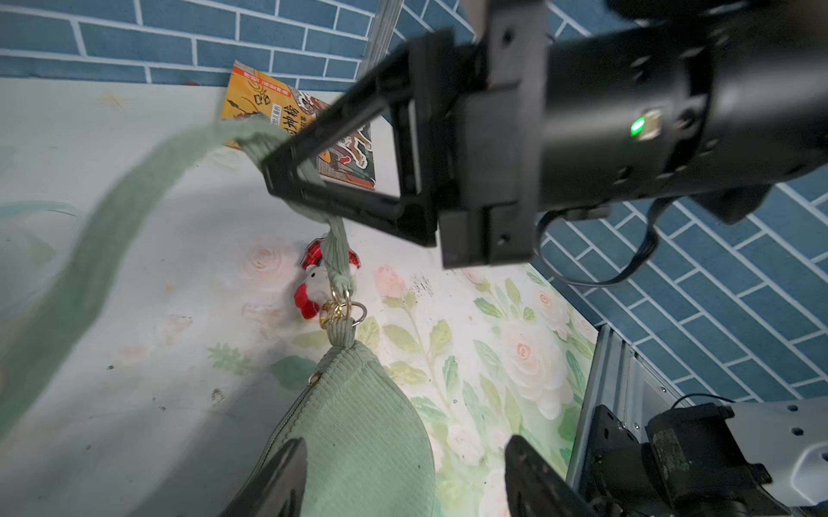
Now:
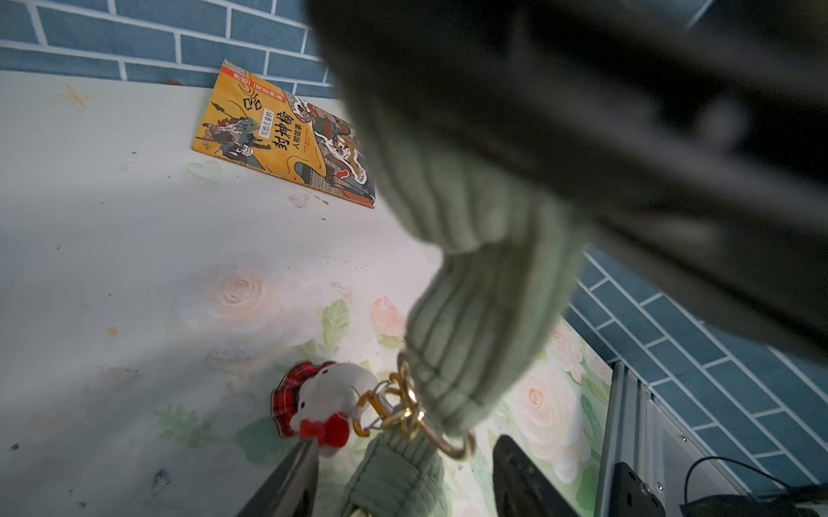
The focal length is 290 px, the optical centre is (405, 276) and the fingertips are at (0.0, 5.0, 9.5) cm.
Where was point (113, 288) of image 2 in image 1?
[165, 255]
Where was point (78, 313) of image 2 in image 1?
[142, 274]
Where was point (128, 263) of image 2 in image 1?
[174, 236]
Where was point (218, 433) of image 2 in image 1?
[256, 365]
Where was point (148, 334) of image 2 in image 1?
[196, 291]
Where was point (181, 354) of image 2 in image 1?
[223, 306]
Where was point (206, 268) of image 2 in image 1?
[235, 241]
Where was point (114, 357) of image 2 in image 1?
[172, 307]
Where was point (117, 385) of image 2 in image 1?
[177, 327]
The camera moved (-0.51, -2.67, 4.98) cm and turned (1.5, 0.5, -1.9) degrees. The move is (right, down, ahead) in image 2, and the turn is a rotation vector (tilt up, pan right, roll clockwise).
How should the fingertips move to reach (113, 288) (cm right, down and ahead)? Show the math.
Same point in image 1: (165, 255)
Lens distortion: small
With the camera's turn undone = (165, 255) rotated by (-1.5, -0.5, 1.9) degrees = (162, 254)
Disparity in x = 162 − 113 = 49 px
Pixels from centre = 162 − 405 = -243 px
Depth = (focal length × move right − pixels from centre × move ahead) ÷ disparity = (290 × (-0.51) − (-243) × 4.98) ÷ 49 = (-147.9 − (-1210.14)) ÷ 49 = 1062.24 ÷ 49 = 21.7 cm
Right of the camera ≈ -21.8 cm
Down from the camera ≈ 0.7 cm
Offset = (right, down, depth) − fingertips = (-21.8, 0.7, 21.7) − (0.0, 5.0, 9.5) = (-21.8, -4.3, 12.2) cm
Would the fingertips close on that exact spot? no
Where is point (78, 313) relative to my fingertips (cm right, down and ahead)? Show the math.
Same point in image 1: (142, 274)
Lens distortion: small
With the camera's turn undone = (142, 274) rotated by (-1.5, -0.5, 1.9) degrees = (138, 273)
Disparity in x = 138 − 78 = 60 px
Pixels from centre = 138 − 405 = -267 px
Depth = (focal length × move right − pixels from centre × move ahead) ÷ disparity = (290 × (-0.51) − (-267) × 4.98) ÷ 60 = (-147.9 − (-1329.66)) ÷ 60 = 1181.76 ÷ 60 = 19.7 cm
Right of the camera ≈ -22.2 cm
Down from the camera ≈ 2.2 cm
Offset = (right, down, depth) − fingertips = (-22.2, 2.2, 19.7) − (0.0, 5.0, 9.5) = (-22.2, -2.8, 10.2) cm
Would the fingertips close on that exact spot? no
